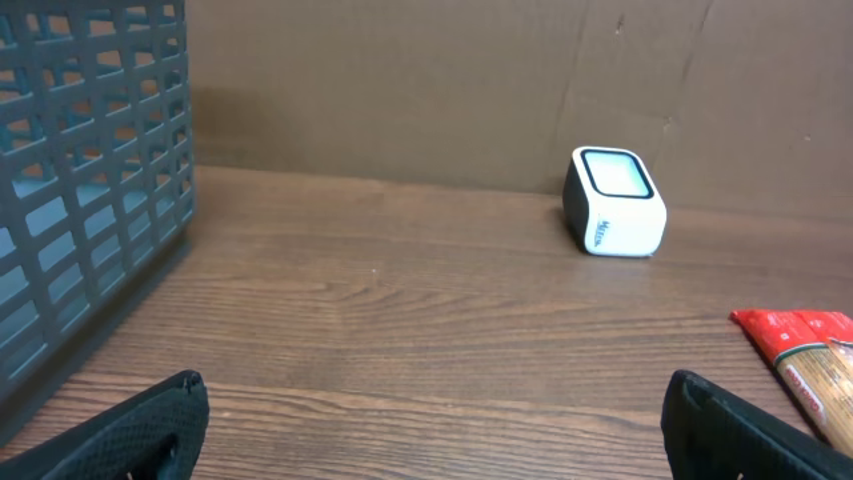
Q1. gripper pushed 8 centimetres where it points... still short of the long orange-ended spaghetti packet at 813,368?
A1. yes

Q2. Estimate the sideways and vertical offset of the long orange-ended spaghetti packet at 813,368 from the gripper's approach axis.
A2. Move 28.7 centimetres right and 15.2 centimetres down.

